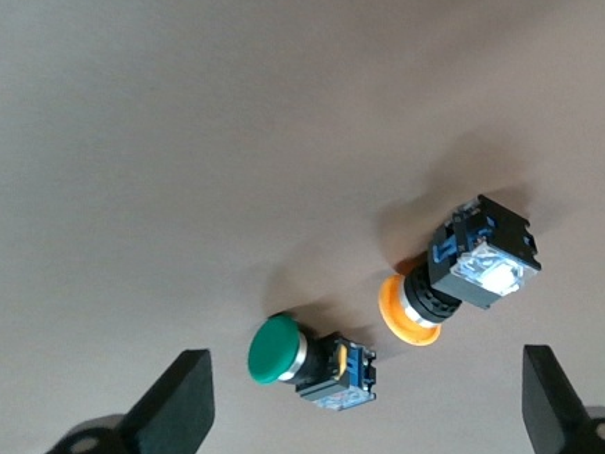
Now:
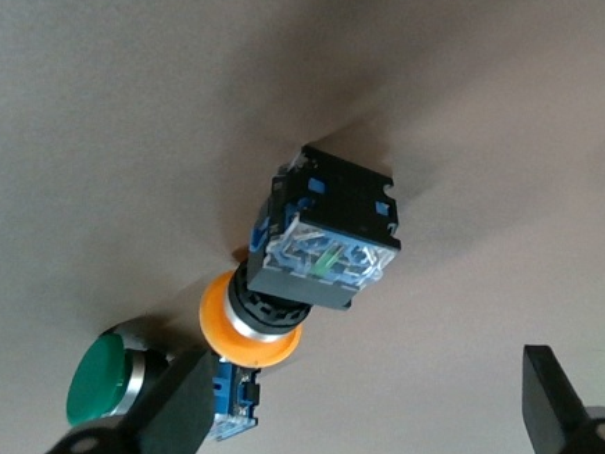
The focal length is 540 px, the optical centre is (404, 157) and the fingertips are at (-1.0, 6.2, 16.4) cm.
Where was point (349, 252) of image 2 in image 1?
[507, 268]
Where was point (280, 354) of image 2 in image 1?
[430, 338]
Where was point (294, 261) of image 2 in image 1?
[470, 271]
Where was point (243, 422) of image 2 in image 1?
[365, 395]
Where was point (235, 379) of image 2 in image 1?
[360, 362]
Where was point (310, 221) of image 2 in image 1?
[492, 245]
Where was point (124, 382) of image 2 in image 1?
[295, 353]
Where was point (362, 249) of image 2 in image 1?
[517, 267]
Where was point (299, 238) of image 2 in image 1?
[480, 255]
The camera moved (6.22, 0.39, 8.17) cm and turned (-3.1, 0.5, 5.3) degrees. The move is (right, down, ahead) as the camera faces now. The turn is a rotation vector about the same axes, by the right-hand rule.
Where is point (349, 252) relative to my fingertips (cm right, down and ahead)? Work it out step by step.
Same point in image 1: (507, 268)
Lens distortion: small
With the camera's turn undone = (507, 268) rotated by (3.1, -0.5, -5.3) degrees = (510, 228)
Disparity in x = 510 - 349 = 161 px
Pixels from centre = 510 - 404 = 106 px
Depth = (focal length × move right - pixels from centre × move ahead) / disparity = (540 × 6.22 - 106 × 8.17) / 161 = (3358.8 - 866.02) / 161 = 2492.78 / 161 = 15.5 cm
Right of the camera = (x - centre x) × depth / focal length = (349 - 404) × 15.5 / 540 = -1.6 cm
Down from the camera = (y - centre y) × depth / focal length = (252 - 157) × 15.5 / 540 = 2.7 cm
Offset = (right, down, depth) - fingertips = (-1.6, 2.7, 15.5) - (-1.0, 6.2, 16.4) = (-0.6, -3.5, -0.9) cm
Is that point where the fingertips would close? no
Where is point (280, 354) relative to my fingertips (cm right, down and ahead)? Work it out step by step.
Same point in image 1: (430, 338)
Lens distortion: small
With the camera's turn undone = (430, 338) rotated by (3.1, -0.5, -5.3) degrees = (440, 303)
Disparity in x = 440 - 280 = 160 px
Pixels from centre = 440 - 404 = 36 px
Depth = (focal length × move right - pixels from centre × move ahead) / disparity = (540 × 6.22 - 36 × 8.17) / 160 = (3358.8 - 294.12) / 160 = 3064.68 / 160 = 19.2 cm
Right of the camera = (x - centre x) × depth / focal length = (280 - 404) × 19.2 / 540 = -4.4 cm
Down from the camera = (y - centre y) × depth / focal length = (354 - 157) × 19.2 / 540 = 7.0 cm
Offset = (right, down, depth) - fingertips = (-4.4, 7.0, 19.2) - (-1.0, 6.2, 16.4) = (-3.4, 0.8, 2.8) cm
Is that point where the fingertips would close? no
